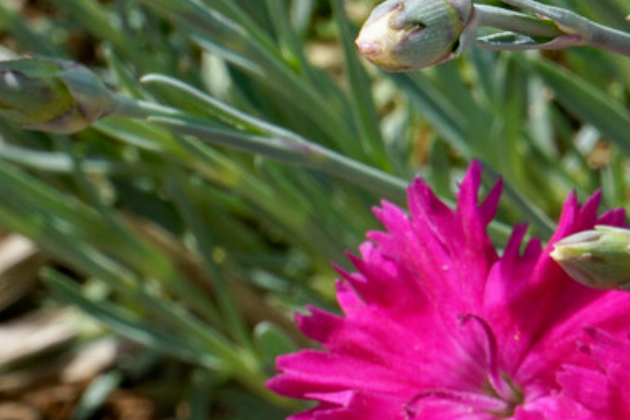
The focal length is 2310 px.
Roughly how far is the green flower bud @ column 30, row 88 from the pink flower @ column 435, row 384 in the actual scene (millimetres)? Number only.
42
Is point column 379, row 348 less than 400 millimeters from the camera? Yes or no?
yes
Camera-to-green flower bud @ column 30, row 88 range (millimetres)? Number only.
194
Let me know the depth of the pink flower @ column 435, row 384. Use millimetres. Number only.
201
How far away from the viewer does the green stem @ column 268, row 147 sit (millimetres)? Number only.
203
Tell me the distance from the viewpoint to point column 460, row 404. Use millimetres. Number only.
202
